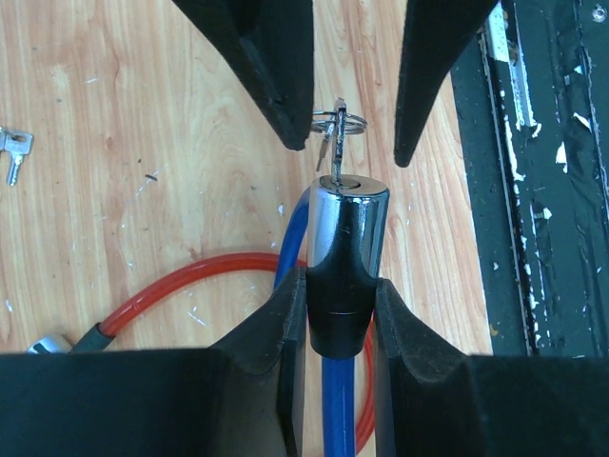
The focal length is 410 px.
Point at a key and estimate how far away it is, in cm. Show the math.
Location: (17, 138)
Opposite edges: (13, 185), (20, 131)
Apparent size = √((20 - 13)² + (185 - 131)²) = 54 px
Real size ≈ 4.1 cm
Distance = focal length × real size / apparent size = 410 × 4.1 / 54 = 31.1 cm
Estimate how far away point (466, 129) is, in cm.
30.3
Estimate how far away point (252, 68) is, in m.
0.08
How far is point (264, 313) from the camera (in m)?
0.10
